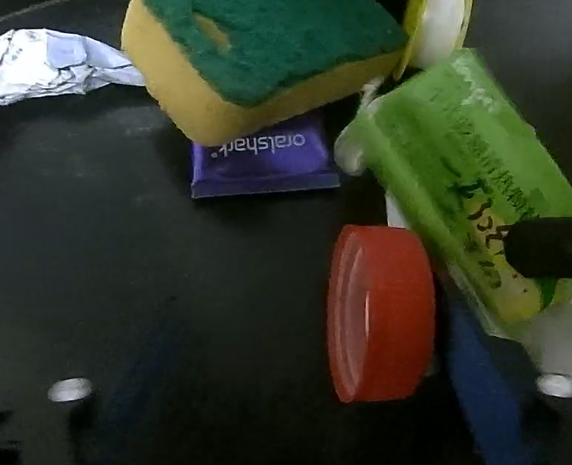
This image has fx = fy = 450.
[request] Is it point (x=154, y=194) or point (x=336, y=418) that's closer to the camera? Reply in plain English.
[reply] The nearer one is point (x=336, y=418).
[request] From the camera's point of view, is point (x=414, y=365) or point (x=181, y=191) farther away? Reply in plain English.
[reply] The more distant is point (x=181, y=191).
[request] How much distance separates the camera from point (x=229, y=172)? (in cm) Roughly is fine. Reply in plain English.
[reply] That's 16 cm.
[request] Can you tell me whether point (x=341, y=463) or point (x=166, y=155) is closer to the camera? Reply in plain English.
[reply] The closer one is point (x=341, y=463).
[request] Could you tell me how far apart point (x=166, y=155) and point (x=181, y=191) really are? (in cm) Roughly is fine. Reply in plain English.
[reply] Around 2 cm, point to point.
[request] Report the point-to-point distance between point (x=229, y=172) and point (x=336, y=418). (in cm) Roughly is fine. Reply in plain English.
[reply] roughly 9 cm
